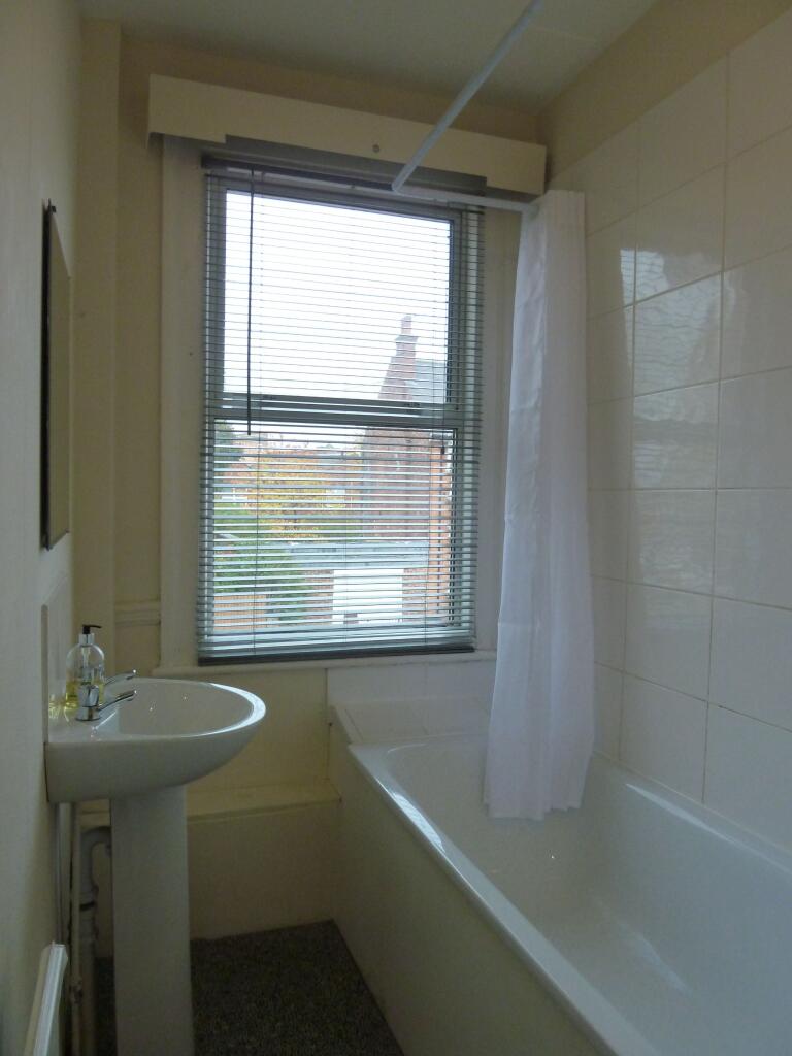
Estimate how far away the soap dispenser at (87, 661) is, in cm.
162.7
